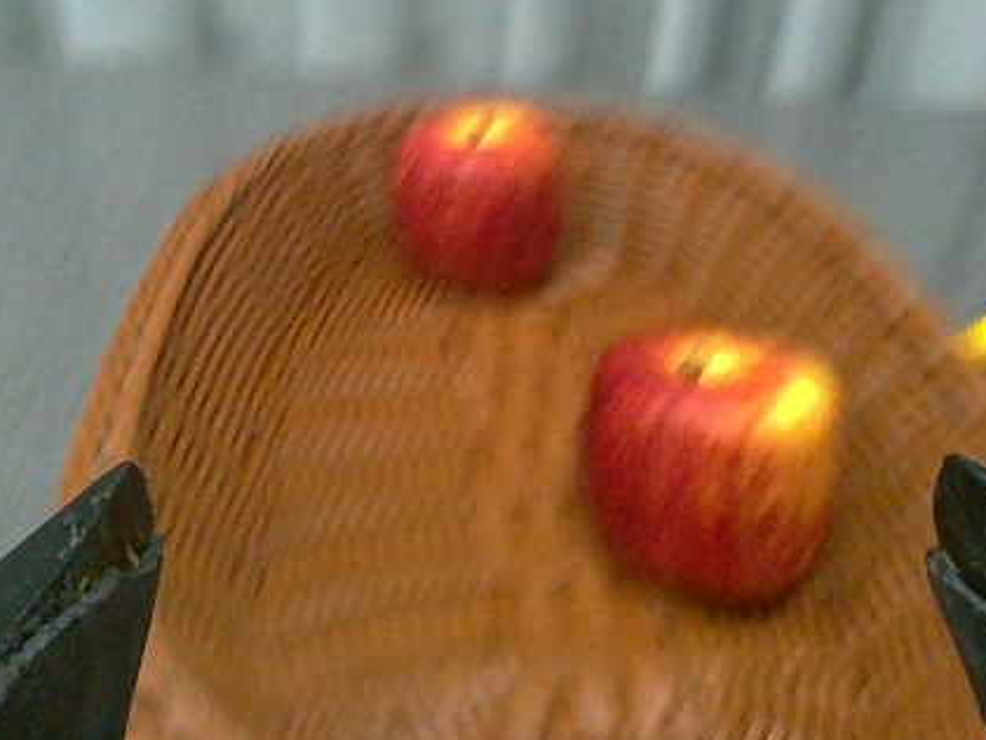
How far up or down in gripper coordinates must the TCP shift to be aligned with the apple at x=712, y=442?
0.081 m down.
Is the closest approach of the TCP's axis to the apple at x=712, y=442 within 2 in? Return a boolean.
False
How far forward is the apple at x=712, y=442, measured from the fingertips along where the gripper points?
0.096 m.
